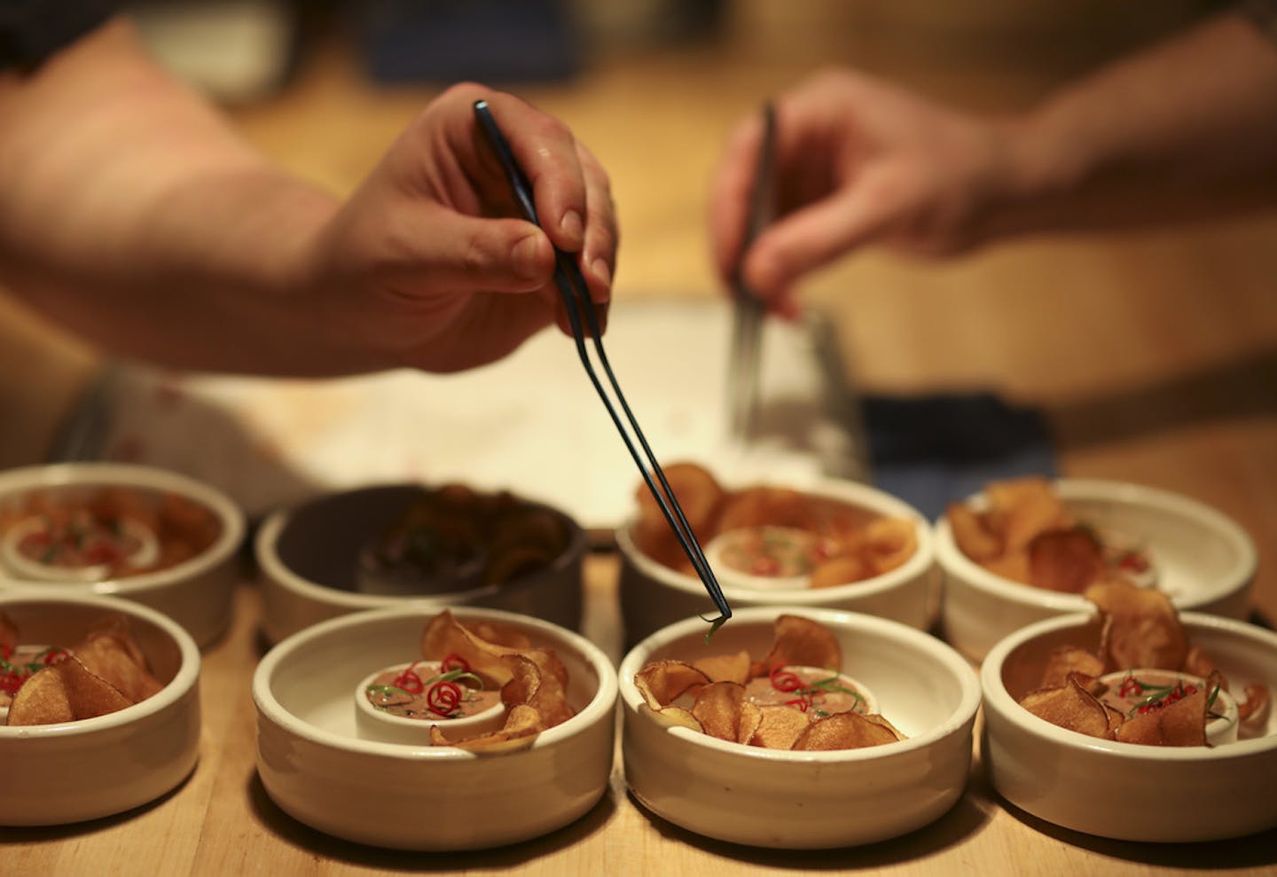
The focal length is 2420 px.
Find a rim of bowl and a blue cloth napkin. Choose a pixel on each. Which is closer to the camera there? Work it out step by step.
Rim of bowl: at (426, 751), depth ≈ 78.5 cm
Blue cloth napkin: at (951, 444), depth ≈ 117.6 cm
Comparison: 78.5 < 117.6
Closer to the camera: rim of bowl
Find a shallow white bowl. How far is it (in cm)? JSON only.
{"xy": [421, 774], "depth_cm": 78.4}
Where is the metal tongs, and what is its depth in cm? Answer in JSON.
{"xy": [581, 331], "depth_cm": 83.9}
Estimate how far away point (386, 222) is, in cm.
88.0
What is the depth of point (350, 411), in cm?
117.2
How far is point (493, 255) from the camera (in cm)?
83.8
